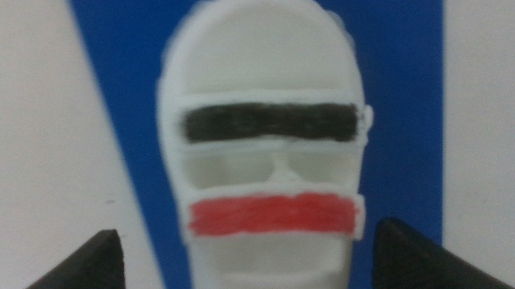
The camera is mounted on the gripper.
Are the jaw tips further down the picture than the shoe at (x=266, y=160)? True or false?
True.
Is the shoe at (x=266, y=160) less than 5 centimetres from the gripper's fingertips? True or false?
True.
